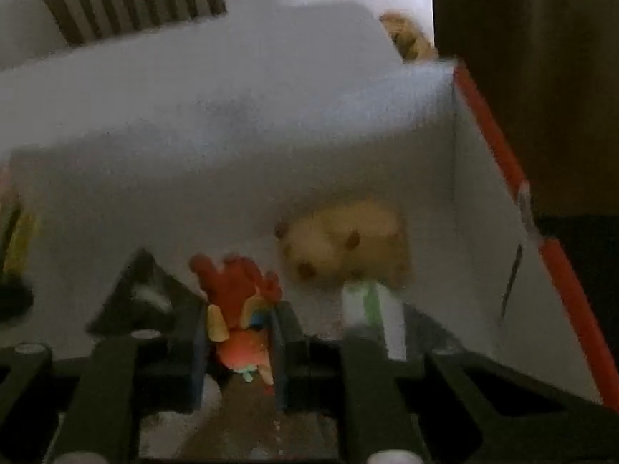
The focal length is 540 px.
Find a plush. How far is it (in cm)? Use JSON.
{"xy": [357, 240], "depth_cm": 28.2}
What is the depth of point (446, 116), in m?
0.287
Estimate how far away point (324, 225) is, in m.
0.294
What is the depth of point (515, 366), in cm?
24.0
